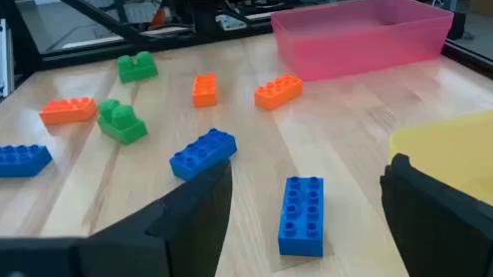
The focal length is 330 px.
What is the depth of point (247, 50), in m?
0.616
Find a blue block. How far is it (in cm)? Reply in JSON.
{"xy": [301, 233], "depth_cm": 22.7}
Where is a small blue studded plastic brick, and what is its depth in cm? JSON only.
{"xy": [11, 161], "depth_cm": 33.8}
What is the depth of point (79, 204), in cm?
29.9
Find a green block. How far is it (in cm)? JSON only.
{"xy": [122, 125], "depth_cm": 37.3}
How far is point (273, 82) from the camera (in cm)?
44.0
